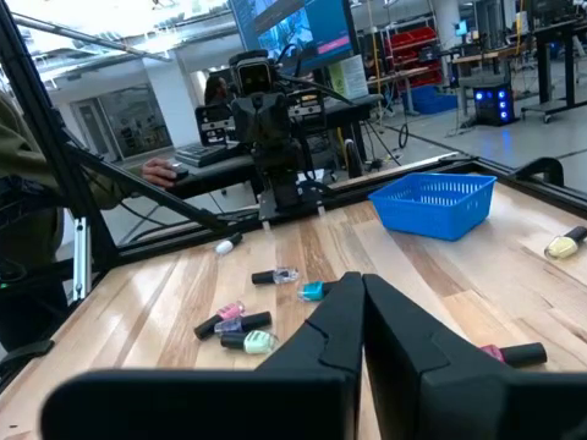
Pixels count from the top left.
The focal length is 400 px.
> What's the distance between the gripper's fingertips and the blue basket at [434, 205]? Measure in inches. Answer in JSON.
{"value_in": 16.4}
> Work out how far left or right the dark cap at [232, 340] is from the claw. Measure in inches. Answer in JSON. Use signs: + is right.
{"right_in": -4.3}
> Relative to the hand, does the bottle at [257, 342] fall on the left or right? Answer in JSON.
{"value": "left"}
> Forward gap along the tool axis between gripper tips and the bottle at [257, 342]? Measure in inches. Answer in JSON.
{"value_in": 9.2}
